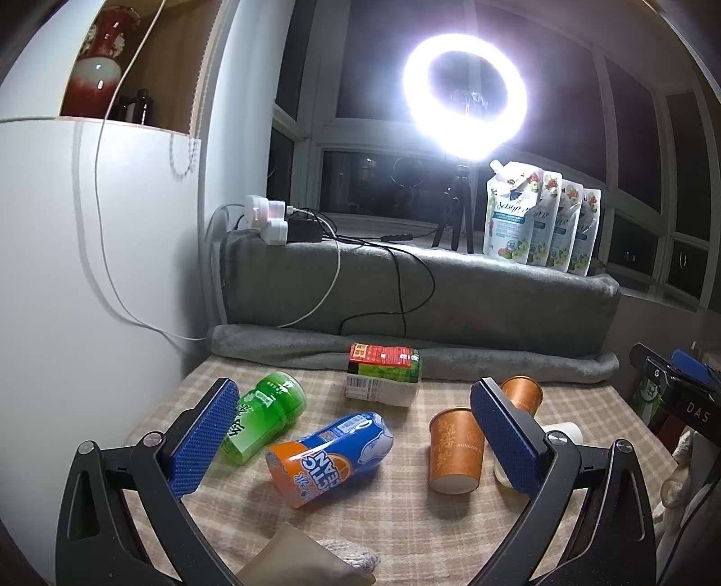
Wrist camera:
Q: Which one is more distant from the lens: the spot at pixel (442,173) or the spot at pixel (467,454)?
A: The spot at pixel (442,173) is farther.
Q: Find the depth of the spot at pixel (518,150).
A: Around 38.0 inches.
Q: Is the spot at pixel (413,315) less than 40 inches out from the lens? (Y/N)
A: Y
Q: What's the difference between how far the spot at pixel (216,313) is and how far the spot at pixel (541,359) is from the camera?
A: About 2.8 inches.
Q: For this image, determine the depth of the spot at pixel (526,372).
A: About 16.5 inches.
